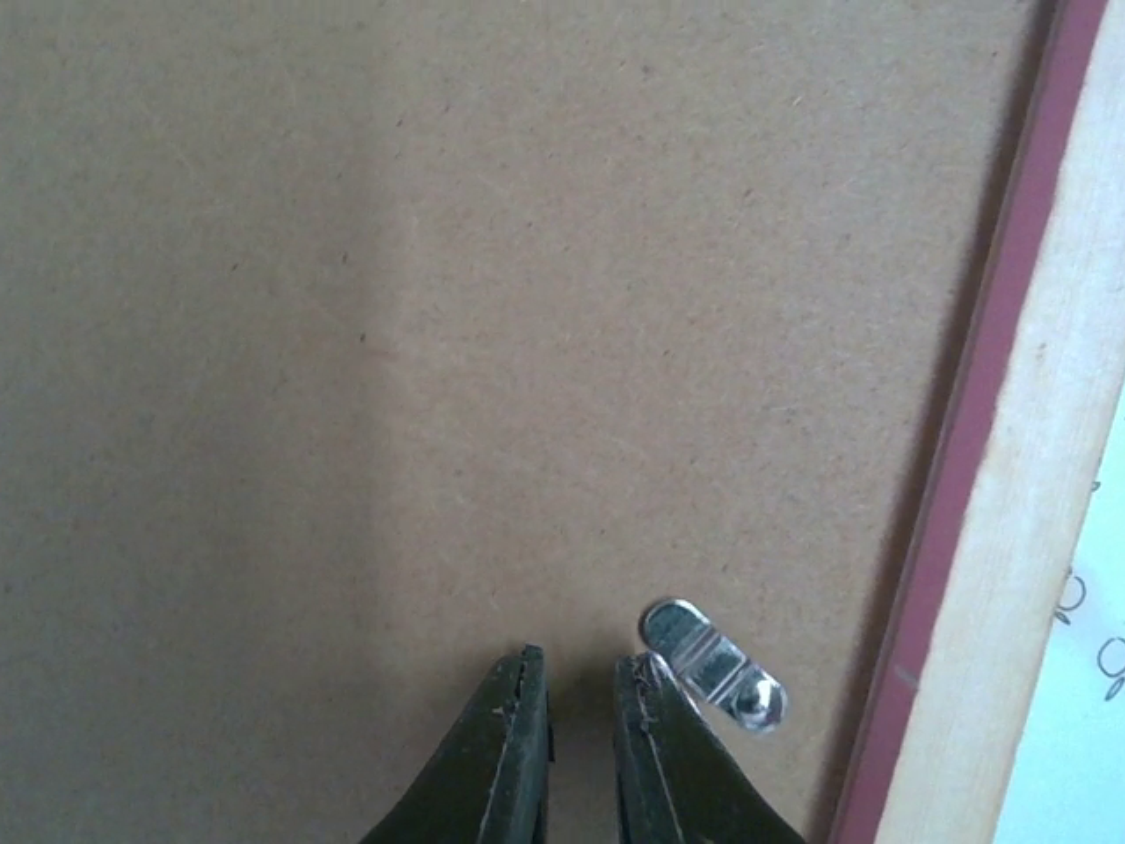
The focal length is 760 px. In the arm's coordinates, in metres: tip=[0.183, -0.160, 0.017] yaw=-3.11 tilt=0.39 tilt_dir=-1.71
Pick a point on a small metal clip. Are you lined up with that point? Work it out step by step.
Small metal clip: at (702, 654)
Spot straight below the gripper: (580, 682)
Offset right in the image ≈ 0.016 m
Offset up in the image ≈ 0.003 m
Image right, in the arm's axes = (cos(yaw), sin(yaw)) = (cos(-3.11), sin(-3.11)) = (-1.000, -0.032)
Image up, in the arm's axes = (-sin(yaw), cos(yaw)) = (0.032, -1.000)
Move = offset right × image right + offset up × image up = 0.016 × (-1.000, -0.032) + 0.003 × (0.032, -1.000) = (-0.016, -0.004) m
New position = tip + move = (0.183, -0.160) + (-0.016, -0.004) = (0.167, -0.164) m
Distance to move = √((-0.016)² + (-0.004)²) = 0.016 m
Lined up (within 0.02 m)? 0.016 < 0.02, so yes
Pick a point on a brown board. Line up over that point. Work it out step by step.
Brown board: at (391, 326)
Spot straight below the gripper: (580, 682)
Offset right in the image ≈ -0.023 m
Offset up in the image ≈ 0.047 m
Image right, in the arm's axes = (cos(yaw), sin(yaw)) = (cos(-3.11), sin(-3.11)) = (-1.000, -0.032)
Image up, in the arm's axes = (-sin(yaw), cos(yaw)) = (0.032, -1.000)
Move = offset right × image right + offset up × image up = -0.023 × (-1.000, -0.032) + 0.047 × (0.032, -1.000) = (0.025, -0.046) m
New position = tip + move = (0.183, -0.160) + (0.025, -0.046) = (0.208, -0.206) m
Distance to move = √(0.025² + (-0.046)²) = 0.052 m
Lined up before moving (within 0.02 m)? 0.052 ≥ 0.02, so no
